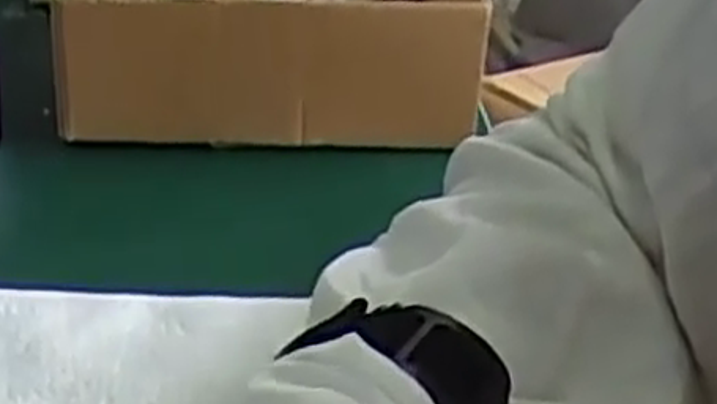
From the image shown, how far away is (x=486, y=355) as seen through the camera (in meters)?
0.299

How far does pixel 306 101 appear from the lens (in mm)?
569

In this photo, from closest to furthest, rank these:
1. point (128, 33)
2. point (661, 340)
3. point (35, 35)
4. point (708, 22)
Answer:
point (708, 22) < point (661, 340) < point (128, 33) < point (35, 35)

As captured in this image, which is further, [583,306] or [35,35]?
[35,35]

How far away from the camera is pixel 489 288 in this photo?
319 mm

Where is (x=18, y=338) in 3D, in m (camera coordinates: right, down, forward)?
(-0.114, 0.046, 0.393)

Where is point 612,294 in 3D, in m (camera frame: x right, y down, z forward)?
(0.069, 0.025, 0.333)

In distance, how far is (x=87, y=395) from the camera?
36.7cm

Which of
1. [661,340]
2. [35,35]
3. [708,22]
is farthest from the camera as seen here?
[35,35]

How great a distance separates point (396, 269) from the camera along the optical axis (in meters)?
0.339

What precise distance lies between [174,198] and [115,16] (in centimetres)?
8.6

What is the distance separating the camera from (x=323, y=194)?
552 millimetres

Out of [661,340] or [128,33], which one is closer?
[661,340]

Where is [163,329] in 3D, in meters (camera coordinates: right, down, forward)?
(-0.067, 0.044, 0.407)

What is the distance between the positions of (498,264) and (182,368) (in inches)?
4.63

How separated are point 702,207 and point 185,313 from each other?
0.597ft

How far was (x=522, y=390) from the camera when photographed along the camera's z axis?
30.9cm

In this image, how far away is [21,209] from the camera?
534 millimetres

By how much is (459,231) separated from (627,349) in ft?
0.182

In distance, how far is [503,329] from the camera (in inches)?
12.32

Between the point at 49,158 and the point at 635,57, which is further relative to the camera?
the point at 49,158

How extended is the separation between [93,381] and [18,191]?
0.189 metres

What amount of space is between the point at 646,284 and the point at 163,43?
10.64 inches
